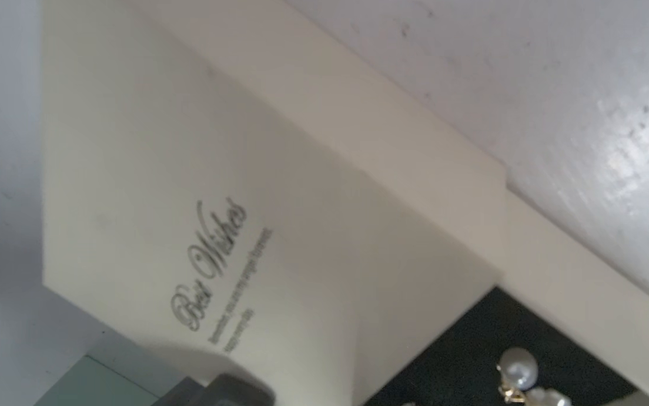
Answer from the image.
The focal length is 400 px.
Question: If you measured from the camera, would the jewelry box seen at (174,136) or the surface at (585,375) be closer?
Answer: The jewelry box seen at (174,136) is the nearer one.

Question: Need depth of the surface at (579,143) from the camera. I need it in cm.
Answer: Roughly 7.9 centimetres from the viewpoint.

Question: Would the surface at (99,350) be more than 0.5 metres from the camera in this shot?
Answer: No.

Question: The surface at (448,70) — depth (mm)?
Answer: Depth: 79 millimetres.

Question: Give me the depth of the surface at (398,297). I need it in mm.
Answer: 69 millimetres or so.

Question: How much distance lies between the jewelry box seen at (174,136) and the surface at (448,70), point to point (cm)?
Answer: About 5.4 centimetres, straight-line.

